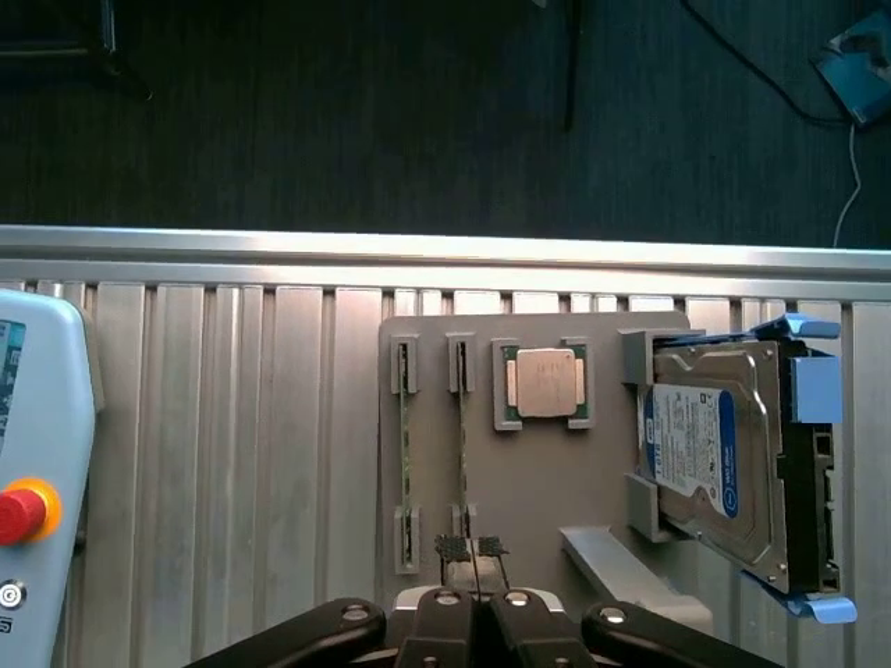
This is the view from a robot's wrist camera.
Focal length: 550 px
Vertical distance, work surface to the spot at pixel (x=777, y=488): 15.4 centimeters
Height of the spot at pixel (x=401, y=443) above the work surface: 2.6 centimeters
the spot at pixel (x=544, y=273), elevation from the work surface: 0.0 centimeters
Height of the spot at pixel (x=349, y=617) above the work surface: 26.9 centimeters
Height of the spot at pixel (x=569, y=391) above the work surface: 2.3 centimeters
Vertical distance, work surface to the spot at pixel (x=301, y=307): 0.0 centimeters
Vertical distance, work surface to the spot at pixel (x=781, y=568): 15.5 centimeters
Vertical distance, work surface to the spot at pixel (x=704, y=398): 10.3 centimeters
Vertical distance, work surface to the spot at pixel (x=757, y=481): 14.2 centimeters
